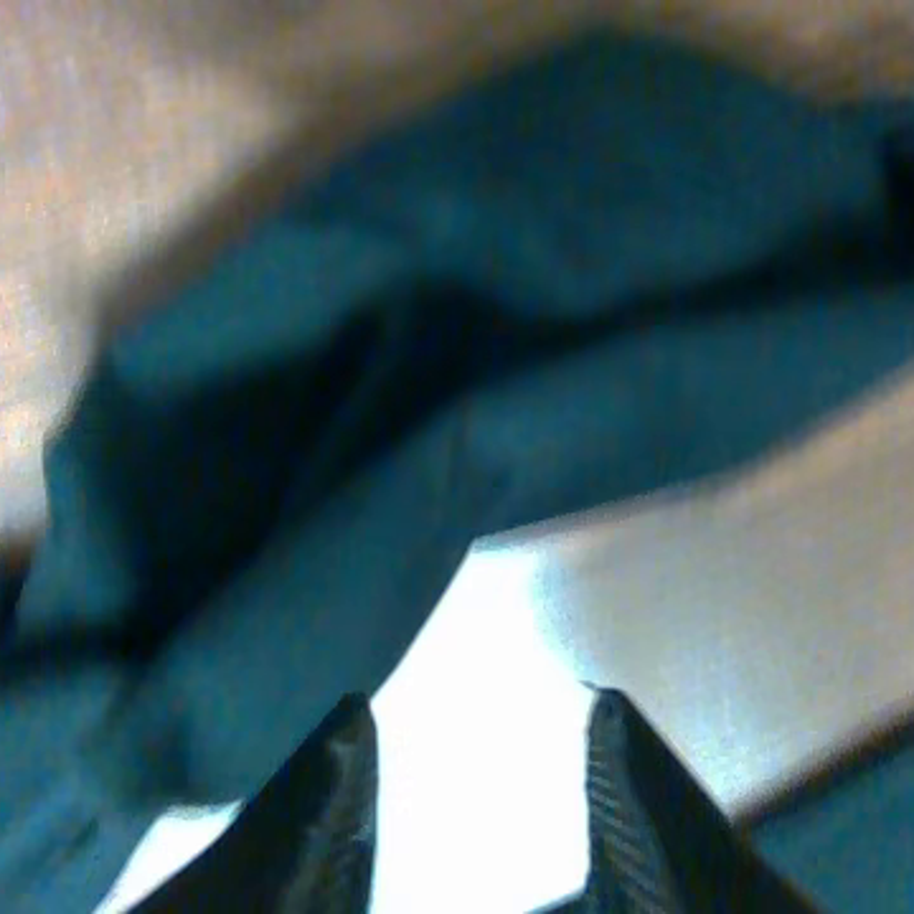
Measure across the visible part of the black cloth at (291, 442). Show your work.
True size ≈ 8.9 cm
Edge pixels: (188, 287), (415, 628)
Size in pixels = √((415 − 188)² + (628 − 287)²) = 410 px
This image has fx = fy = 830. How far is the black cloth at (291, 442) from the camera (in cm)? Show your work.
Distance from the camera = focal length × true size ÷ size in pixels = 830 × 8.9 ÷ 410 = 18.0 cm
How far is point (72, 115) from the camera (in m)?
0.157
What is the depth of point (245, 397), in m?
0.176
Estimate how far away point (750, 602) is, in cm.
21.5
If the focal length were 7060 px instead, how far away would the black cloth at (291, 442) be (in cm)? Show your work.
Distance from the camera = focal length × true size ÷ size in pixels = 7060 × 8.9 ÷ 410 = 153.3 cm
